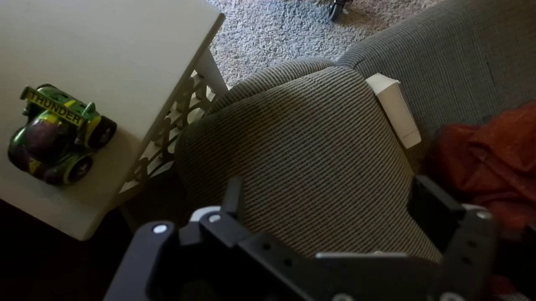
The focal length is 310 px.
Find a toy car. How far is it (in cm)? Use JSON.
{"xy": [55, 144], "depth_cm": 24.2}
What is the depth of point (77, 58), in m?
0.29
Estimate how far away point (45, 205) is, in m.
0.29
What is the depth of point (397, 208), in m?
0.40
